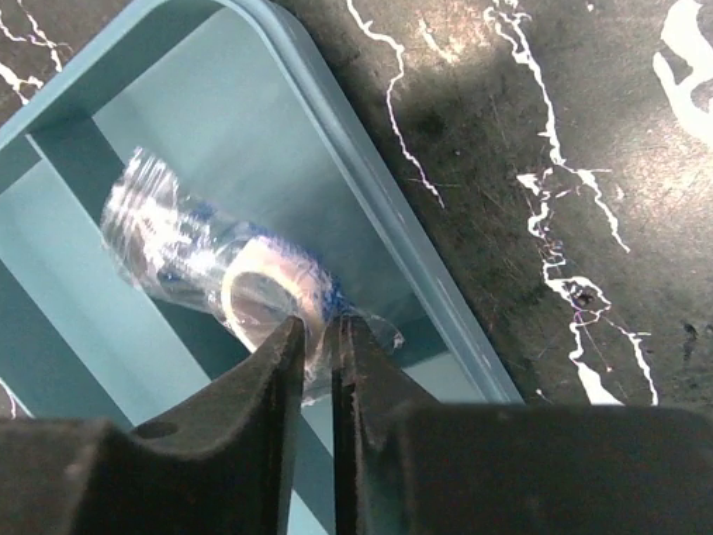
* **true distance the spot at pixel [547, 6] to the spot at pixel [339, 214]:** 73 mm
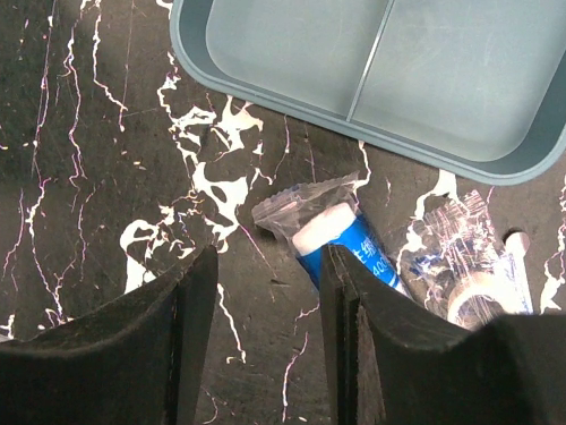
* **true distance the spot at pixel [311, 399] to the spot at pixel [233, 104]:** 152 mm
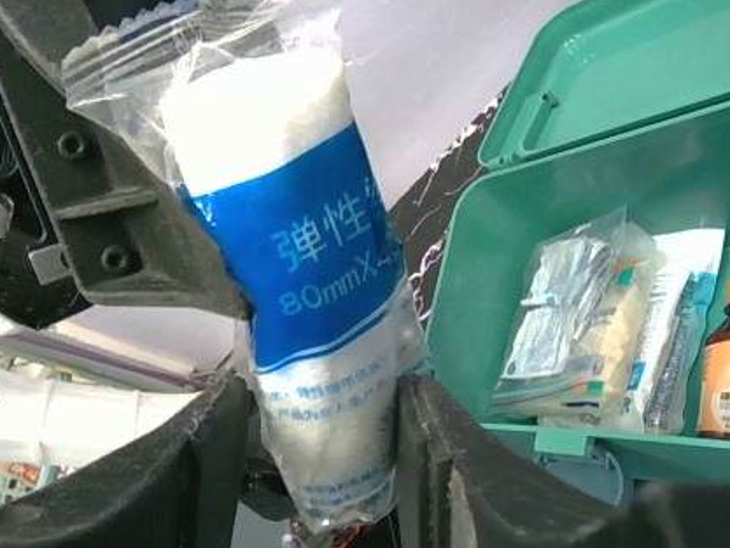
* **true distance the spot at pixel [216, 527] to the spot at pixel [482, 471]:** 46 mm
